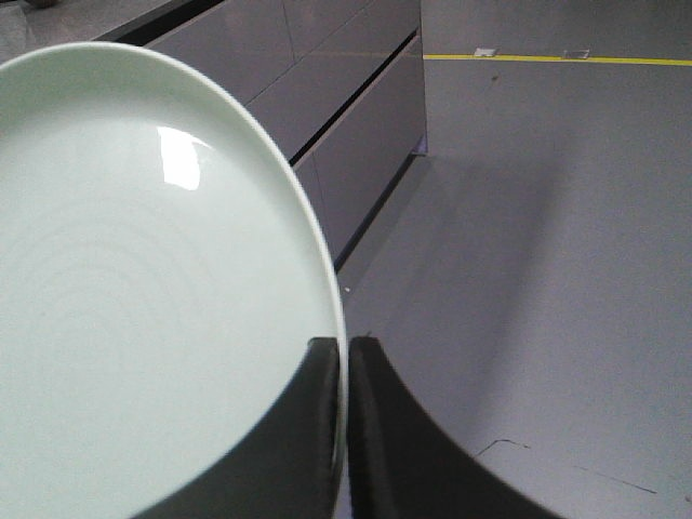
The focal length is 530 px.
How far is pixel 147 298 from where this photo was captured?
0.505ft

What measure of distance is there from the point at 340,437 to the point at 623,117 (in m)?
2.31

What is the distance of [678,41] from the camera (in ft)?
8.33

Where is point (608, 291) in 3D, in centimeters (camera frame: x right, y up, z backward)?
(69.4, -13.1, -141.4)

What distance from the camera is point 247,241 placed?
149mm

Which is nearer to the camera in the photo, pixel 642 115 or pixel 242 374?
pixel 242 374

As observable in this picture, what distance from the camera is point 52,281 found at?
0.16 meters

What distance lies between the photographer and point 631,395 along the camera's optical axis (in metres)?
1.18

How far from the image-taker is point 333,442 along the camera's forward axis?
0.09 m

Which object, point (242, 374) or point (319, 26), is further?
point (319, 26)

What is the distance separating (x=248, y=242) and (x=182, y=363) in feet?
0.12

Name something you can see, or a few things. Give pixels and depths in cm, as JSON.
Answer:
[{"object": "plate", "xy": [140, 292], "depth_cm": 15.5}]

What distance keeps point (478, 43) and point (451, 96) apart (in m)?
0.66

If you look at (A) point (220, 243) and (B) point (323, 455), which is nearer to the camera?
(B) point (323, 455)

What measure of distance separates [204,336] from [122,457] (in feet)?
0.13

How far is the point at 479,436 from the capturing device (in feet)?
3.80

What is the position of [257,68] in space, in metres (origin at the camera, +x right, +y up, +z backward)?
(-0.174, 0.347, -1.071)

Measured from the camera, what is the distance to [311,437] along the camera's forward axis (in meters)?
0.08
